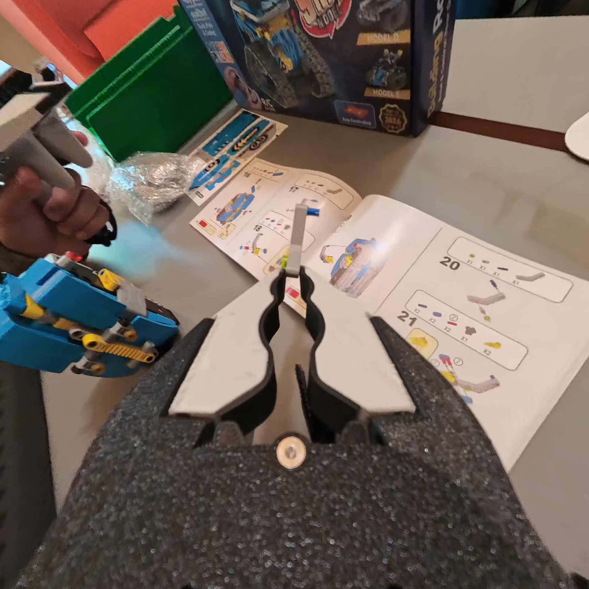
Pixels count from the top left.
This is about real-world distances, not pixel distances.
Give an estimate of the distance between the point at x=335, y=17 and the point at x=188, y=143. 31.2 centimetres
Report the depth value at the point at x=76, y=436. 23.7 centimetres
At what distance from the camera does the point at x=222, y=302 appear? 24.9 centimetres
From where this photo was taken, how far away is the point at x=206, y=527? 4.2 centimetres
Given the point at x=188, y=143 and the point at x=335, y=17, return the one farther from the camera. the point at x=188, y=143
